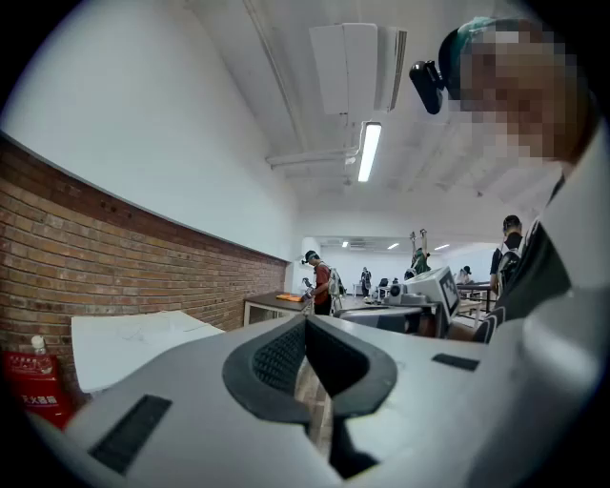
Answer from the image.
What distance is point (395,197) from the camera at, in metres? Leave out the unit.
3.28
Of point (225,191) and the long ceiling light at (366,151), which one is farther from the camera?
long ceiling light at (366,151)
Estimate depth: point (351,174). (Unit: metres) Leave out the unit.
2.56
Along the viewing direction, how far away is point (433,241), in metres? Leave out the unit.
3.12
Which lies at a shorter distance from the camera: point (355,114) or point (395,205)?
point (355,114)
